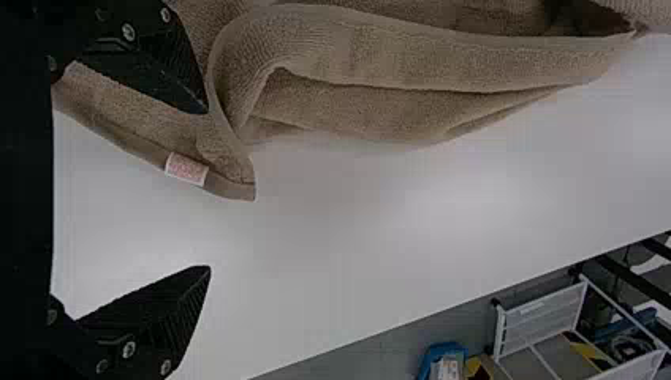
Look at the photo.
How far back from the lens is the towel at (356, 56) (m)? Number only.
0.237
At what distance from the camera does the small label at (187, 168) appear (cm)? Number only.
24.7
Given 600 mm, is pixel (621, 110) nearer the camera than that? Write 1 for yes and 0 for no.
1
